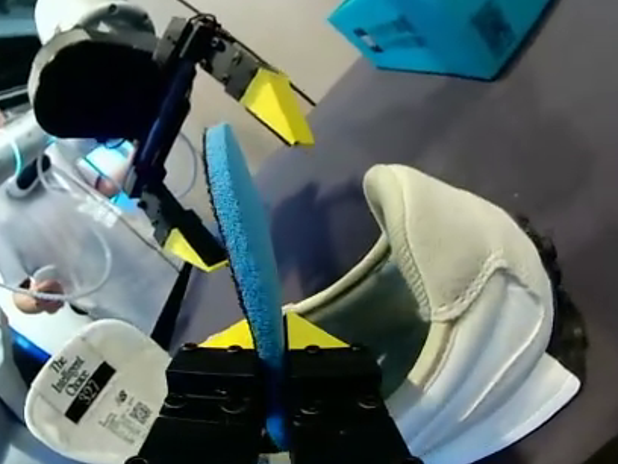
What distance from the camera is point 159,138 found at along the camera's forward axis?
0.189 meters

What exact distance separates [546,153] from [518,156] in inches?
0.93

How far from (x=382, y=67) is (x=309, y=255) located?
388 mm

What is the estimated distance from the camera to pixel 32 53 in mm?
3338

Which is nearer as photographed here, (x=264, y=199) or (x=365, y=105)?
(x=365, y=105)

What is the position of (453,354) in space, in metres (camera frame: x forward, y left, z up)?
(0.079, -0.041, -0.035)

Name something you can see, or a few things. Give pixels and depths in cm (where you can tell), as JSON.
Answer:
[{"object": "insole", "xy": [243, 235]}, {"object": "shoe", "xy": [467, 293], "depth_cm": 7.8}]

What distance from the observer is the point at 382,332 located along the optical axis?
13.1 centimetres

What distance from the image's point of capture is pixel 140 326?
75.8 centimetres

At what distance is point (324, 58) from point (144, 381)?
1.643 m

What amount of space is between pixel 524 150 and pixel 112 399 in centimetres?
28.7

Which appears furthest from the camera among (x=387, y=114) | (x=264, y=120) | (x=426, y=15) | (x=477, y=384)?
(x=387, y=114)

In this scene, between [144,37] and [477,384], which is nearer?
[477,384]

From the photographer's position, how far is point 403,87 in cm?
41.5

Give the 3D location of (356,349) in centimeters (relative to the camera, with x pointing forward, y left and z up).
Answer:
(8.9, -1.5, -3.5)

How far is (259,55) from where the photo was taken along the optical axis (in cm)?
134.2

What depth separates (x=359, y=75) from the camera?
64.0cm

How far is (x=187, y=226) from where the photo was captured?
0.613 feet
